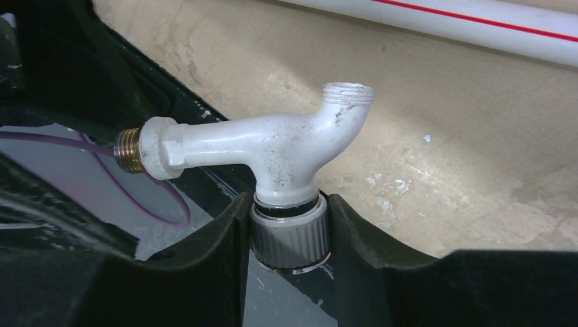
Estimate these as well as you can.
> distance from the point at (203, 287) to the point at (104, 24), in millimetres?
370 mm
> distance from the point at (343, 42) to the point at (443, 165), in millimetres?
124 mm
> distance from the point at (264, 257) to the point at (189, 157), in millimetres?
54 mm
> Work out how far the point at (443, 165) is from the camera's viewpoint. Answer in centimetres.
23.1 cm
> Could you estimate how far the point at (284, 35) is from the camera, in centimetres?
24.6 cm
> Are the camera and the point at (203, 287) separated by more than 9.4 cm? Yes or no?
no
